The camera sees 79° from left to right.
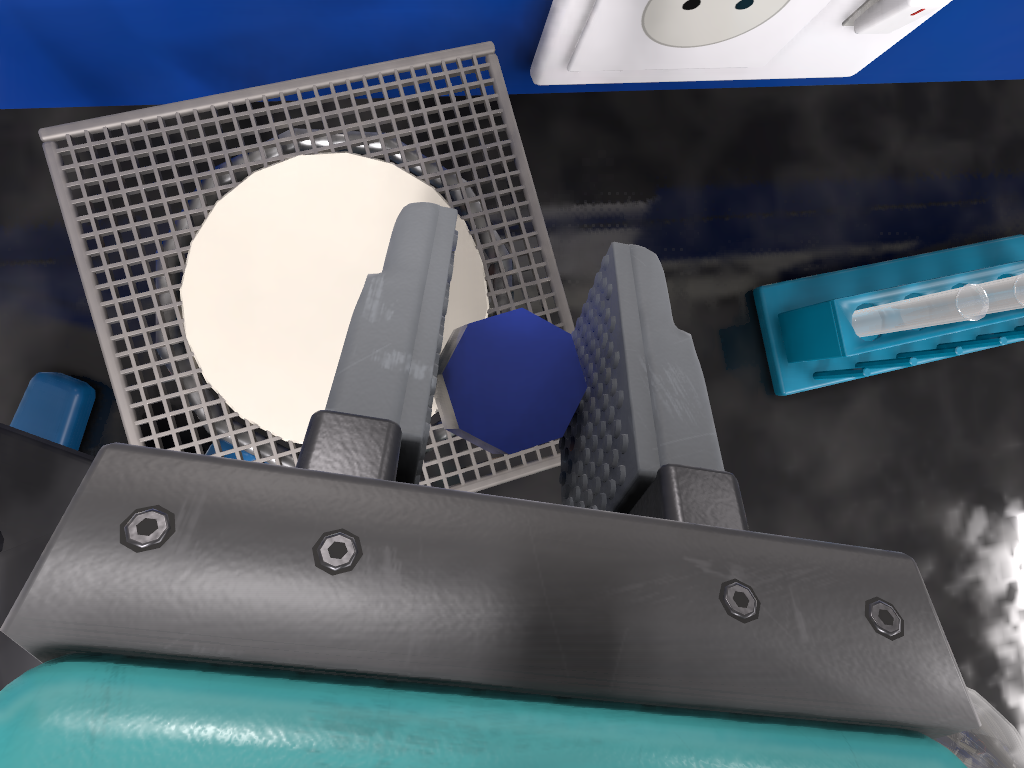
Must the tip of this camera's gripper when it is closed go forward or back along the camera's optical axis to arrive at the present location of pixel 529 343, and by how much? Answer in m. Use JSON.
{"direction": "back", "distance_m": 0.021}

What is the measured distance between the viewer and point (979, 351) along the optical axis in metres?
0.447

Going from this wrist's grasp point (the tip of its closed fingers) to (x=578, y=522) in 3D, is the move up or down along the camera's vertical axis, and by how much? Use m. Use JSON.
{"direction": "down", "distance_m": 0.034}

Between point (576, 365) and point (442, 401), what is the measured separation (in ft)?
0.089

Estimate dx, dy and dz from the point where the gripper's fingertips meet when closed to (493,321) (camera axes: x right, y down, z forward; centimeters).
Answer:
(-0.4, 0.7, -2.1)

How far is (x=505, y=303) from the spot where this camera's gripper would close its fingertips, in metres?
0.065

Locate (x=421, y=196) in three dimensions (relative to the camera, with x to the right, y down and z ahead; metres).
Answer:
(-0.028, -0.057, 0.189)

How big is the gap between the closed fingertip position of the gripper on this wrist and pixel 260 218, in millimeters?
96

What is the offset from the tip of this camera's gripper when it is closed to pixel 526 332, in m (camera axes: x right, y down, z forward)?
(0.002, 0.009, -0.021)

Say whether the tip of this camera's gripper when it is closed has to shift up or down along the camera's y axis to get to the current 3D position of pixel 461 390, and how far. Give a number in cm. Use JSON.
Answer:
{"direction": "down", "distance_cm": 1.9}

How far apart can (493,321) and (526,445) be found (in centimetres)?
2.3

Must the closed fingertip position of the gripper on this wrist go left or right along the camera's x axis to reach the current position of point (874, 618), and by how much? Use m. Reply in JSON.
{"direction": "right", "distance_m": 0.040}

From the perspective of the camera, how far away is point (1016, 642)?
17.42 inches

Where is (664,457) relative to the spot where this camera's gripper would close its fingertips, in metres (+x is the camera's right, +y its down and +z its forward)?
(0.021, 0.029, -0.044)

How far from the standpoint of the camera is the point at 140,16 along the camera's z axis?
7.96 inches

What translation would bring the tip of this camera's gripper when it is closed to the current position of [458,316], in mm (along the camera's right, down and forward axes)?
(-17, -2, 60)

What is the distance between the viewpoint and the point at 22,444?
237 mm

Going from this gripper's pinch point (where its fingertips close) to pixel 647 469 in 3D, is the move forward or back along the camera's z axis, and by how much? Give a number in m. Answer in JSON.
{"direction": "back", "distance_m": 0.045}

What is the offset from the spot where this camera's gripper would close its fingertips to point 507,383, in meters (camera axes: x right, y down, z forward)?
(-0.001, 0.018, -0.021)

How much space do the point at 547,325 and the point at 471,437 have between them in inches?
0.98
